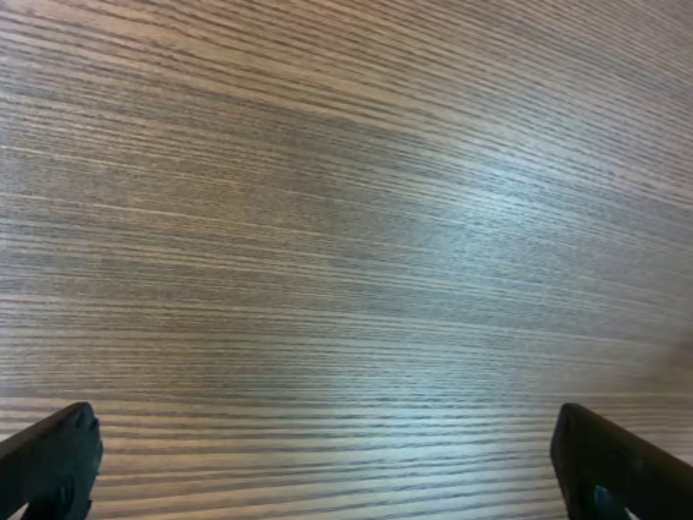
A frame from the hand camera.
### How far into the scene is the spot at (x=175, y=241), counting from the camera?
Roughly 0.172m from the viewpoint.

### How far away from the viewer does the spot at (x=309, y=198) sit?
Approximately 0.188m.

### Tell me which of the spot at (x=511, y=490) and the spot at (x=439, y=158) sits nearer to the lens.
The spot at (x=439, y=158).

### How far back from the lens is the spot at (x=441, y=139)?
It's about 0.204m away.

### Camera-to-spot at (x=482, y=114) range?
About 0.209m.

